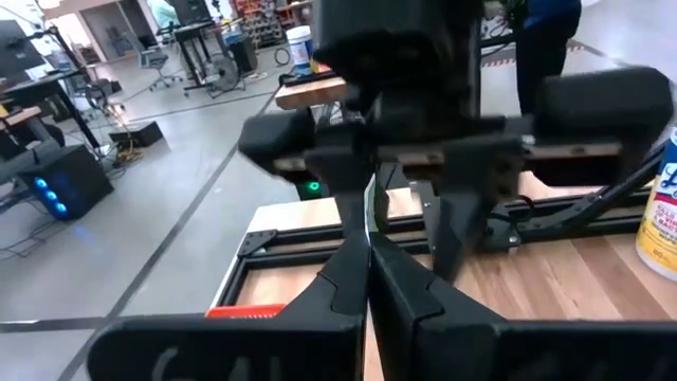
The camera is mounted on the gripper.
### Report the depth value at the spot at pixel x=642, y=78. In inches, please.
5 in.

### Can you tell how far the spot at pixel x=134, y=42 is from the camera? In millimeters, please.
5398 mm.

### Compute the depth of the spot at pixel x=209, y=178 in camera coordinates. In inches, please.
113 in.

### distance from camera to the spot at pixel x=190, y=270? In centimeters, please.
195 cm.

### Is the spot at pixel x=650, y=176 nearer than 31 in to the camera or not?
Yes.

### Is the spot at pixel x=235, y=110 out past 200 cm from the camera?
Yes.

